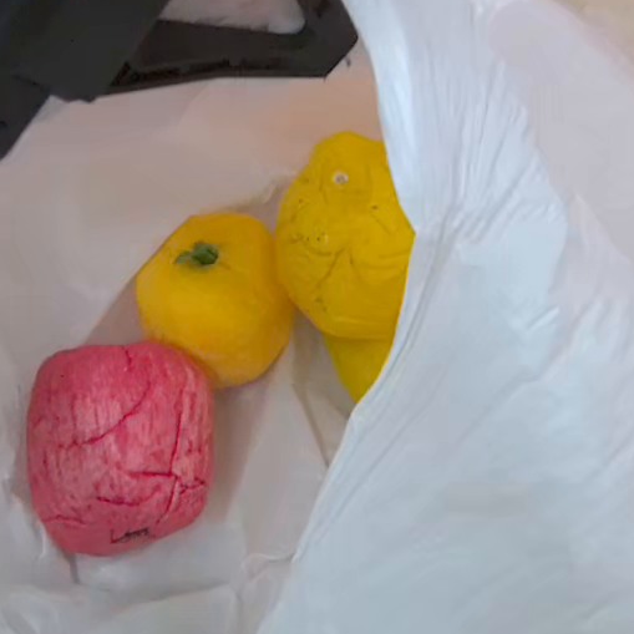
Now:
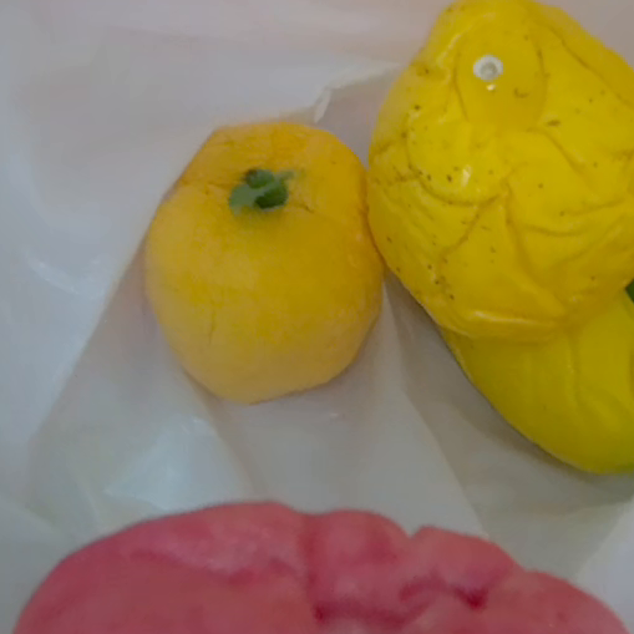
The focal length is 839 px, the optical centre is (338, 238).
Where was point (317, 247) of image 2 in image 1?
[233, 291]
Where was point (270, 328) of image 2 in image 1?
[198, 331]
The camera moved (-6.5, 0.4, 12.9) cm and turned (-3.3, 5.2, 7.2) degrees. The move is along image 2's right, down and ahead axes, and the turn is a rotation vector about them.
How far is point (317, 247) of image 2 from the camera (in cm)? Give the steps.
Same point in image 1: (233, 291)
Lens distortion: small
Without the rotation = (233, 291) rotated by (3.3, -5.2, -7.2) degrees = (160, 261)
Parallax in x = 160 - 317 = -157 px
Pixels from centre = 160 - 338 = -178 px
Depth = (focal length * move right - pixels from centre * move ahead) / parallax = (839 * (-6.5) - (-178) * 12.9) / (-157) = (-5453.5 - (-2296.2)) / (-157) = -3157.3 / (-157) = 20.1 cm
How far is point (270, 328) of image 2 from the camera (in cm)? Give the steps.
Same point in image 1: (198, 331)
Lens distortion: small
Without the rotation = (198, 331) rotated by (3.3, -5.2, -7.2) degrees = (129, 306)
Parallax in x = 129 - 270 = -141 px
Pixels from centre = 129 - 338 = -209 px
Depth = (focal length * move right - pixels from centre * move ahead) / parallax = (839 * (-6.5) - (-209) * 12.9) / (-141) = (-5453.5 - (-2696.1)) / (-141) = -2757.4 / (-141) = 19.6 cm
